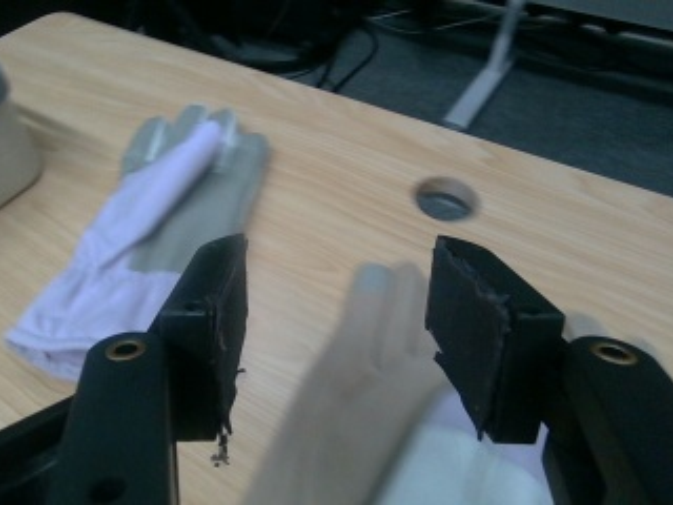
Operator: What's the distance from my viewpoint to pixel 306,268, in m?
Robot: 0.312 metres
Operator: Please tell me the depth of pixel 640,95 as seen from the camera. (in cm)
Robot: 151.9 centimetres
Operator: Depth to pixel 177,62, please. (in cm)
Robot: 47.8 centimetres
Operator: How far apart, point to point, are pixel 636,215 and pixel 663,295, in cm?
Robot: 7.2 centimetres
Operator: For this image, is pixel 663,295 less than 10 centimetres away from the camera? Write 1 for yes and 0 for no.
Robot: 0
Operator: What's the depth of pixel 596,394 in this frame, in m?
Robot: 0.060 metres
